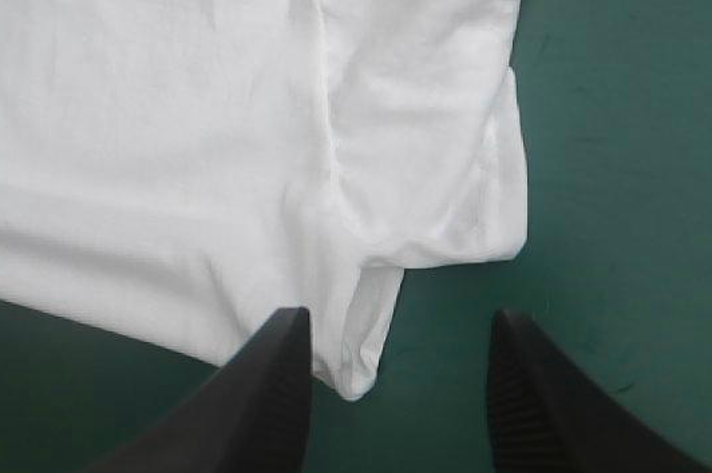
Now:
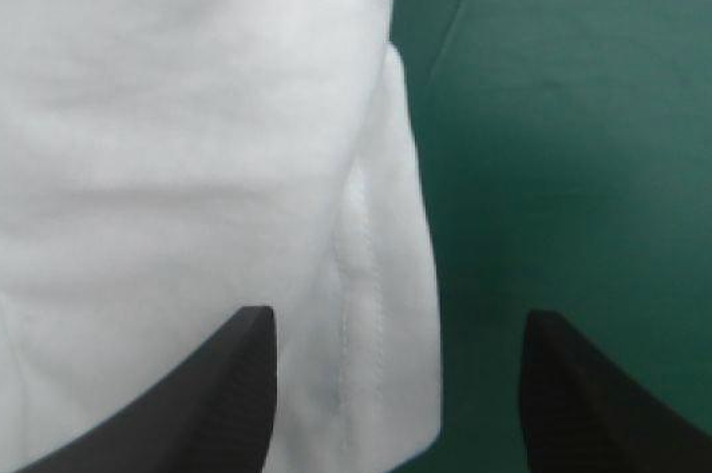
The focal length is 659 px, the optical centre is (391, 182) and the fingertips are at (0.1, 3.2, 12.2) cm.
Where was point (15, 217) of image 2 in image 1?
[352, 125]
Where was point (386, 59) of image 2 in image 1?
[507, 71]
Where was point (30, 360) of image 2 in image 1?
[340, 192]
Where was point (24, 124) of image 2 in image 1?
[370, 82]
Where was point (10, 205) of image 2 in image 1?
[349, 117]
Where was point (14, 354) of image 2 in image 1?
[338, 186]
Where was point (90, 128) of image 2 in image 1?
[392, 84]
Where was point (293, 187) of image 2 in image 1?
[465, 113]
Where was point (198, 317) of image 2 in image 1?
[419, 173]
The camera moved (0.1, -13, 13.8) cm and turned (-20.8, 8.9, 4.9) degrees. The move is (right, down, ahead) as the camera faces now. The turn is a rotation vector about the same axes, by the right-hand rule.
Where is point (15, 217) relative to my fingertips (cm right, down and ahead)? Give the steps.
Same point in image 1: (352, 125)
Lens distortion: small
With the camera's turn undone = (352, 125) rotated by (20.8, -8.9, -4.9) degrees = (220, -132)
Shift in y = -132 − 217 = -349 px
Pixels from centre = -132 − 182 = -314 px
Depth = (focal length × move down − pixels from centre × move ahead) / shift = (659 × (-13) − (-314) × 13.8) / (-349) = (-8567 − (-4333.2)) / (-349) = -4233.8 / (-349) = 12.1 cm
Right of the camera = (x − centre x) × depth / focal length = (15 − 391) × 12.1 / 659 = -6.9 cm
Down from the camera = (y − centre y) × depth / focal length = (217 − 182) × 12.1 / 659 = 0.6 cm
From the fingertips = (right, down, depth) − fingertips = (-6.9, 0.6, 12.1) − (0.1, 3.2, 12.2) = (-7.0, -2.6, -0.1) cm
Would closing now pinch that exact spot? no
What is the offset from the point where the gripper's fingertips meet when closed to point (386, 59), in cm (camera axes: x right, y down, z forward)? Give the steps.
Same point in image 1: (507, 71)
Lens distortion: small
With the camera's turn undone = (507, 71) rotated by (20.8, -8.9, -4.9) degrees = (389, -207)
Shift in y = -207 − 59 = -266 px
Pixels from centre = -207 − 182 = -389 px
Depth = (focal length × move down − pixels from centre × move ahead) / shift = (659 × (-13) − (-389) × 13.8) / (-266) = (-8567 − (-5368.2)) / (-266) = -3198.8 / (-266) = 12.0 cm
Right of the camera = (x − centre x) × depth / focal length = (386 − 391) × 12.0 / 659 = -0.1 cm
Down from the camera = (y − centre y) × depth / focal length = (59 − 182) × 12.0 / 659 = -2.2 cm
From the fingertips = (right, down, depth) − fingertips = (-0.1, -2.2, 12.0) − (0.1, 3.2, 12.2) = (-0.2, -5.4, -0.2) cm
Would closing now pinch that exact spot? no
